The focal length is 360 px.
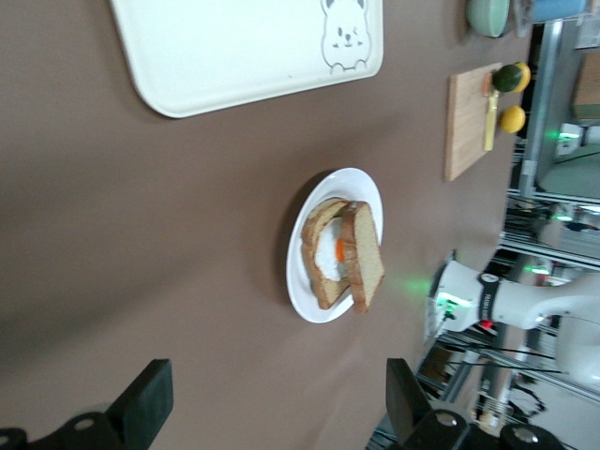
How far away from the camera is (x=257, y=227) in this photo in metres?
0.429

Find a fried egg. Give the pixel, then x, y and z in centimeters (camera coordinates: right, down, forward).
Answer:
[330,255], at (3.7, 3.6, 49.5)

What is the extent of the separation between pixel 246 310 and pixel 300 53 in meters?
0.311

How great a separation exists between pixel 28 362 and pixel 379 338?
0.636 m

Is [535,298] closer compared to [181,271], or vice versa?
[181,271]

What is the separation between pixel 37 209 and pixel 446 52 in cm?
76.4

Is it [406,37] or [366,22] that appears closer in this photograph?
[366,22]

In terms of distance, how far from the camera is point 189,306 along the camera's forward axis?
0.376m

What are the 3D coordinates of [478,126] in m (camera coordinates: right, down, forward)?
(0.460, -0.270, 0.945)

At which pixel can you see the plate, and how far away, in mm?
(317, 311), 515 mm

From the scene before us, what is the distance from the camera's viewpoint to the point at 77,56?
256mm

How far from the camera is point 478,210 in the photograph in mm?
1182

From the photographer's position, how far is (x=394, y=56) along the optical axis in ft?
1.922

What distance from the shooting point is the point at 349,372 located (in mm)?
696

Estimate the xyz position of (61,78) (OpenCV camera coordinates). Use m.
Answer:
(-0.169, -0.106, 0.252)

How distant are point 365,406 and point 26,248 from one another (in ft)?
2.412

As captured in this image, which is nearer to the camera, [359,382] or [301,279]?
[301,279]

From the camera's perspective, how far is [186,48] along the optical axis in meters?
0.314

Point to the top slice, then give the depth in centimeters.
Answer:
(361,255), 49.5 centimeters

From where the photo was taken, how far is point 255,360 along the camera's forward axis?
1.558 ft
